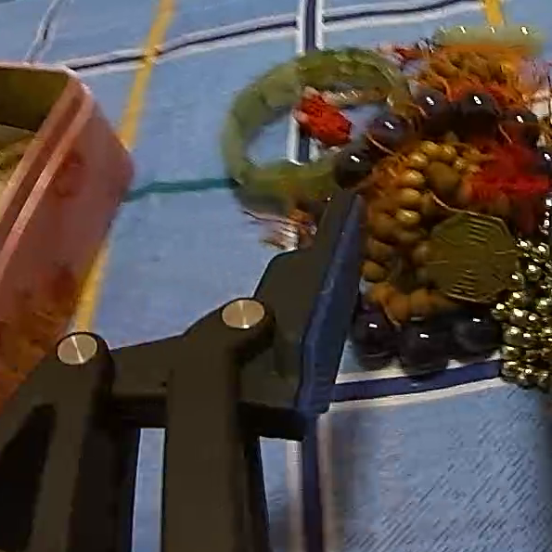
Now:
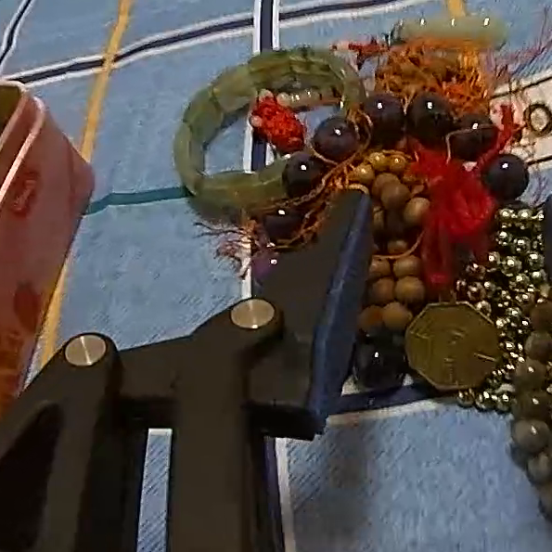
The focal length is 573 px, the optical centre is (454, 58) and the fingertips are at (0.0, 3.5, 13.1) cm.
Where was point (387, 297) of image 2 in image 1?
[438, 280]
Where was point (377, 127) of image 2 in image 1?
[427, 122]
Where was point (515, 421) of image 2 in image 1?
out of view
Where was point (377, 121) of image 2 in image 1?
[428, 115]
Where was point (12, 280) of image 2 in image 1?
[51, 261]
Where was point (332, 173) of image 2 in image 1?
[383, 163]
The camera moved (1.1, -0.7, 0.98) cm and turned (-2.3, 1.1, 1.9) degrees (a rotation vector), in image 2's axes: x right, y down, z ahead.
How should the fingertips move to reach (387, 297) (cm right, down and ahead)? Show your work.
Match in image 1: (438, 280)
Lens distortion: too large to triangulate
Estimated depth ≈ 13.1 cm
Right of the camera ≈ -1.6 cm
Down from the camera ≈ 5.8 cm
Offset = (right, down, depth) - fingertips = (-1.6, 5.8, 13.1) - (0.0, 3.5, 13.1) = (-1.6, 2.3, 0.0) cm
If I closed now, would that point be between the fingertips? no
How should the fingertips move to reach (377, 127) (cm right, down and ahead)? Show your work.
Match in image 1: (427, 122)
Lens distortion: small
With the camera's turn undone = (427, 122) rotated by (2.3, -1.1, -1.9) degrees = (418, 100)
Parallax in x = 418 - 377 = 41 px
Pixels from centre = 418 - 454 = -36 px
Depth = (focal length × move right - pixels from centre × move ahead) / parallax = (573 × 1.1 - (-36) × 0.98) / 41 = (630.3 - (-35.28)) / 41 = 665.58 / 41 = 16.2 cm
Right of the camera = (x - centre x) × depth / focal length = (377 - 454) × 16.2 / 573 = -2.2 cm
Down from the camera = (y - centre y) × depth / focal length = (127 - 58) × 16.2 / 573 = 2.0 cm
Offset = (right, down, depth) - fingertips = (-2.2, 2.0, 16.2) - (0.0, 3.5, 13.1) = (-2.2, -1.5, 3.1) cm
If I closed now, would that point be between the fingertips? no
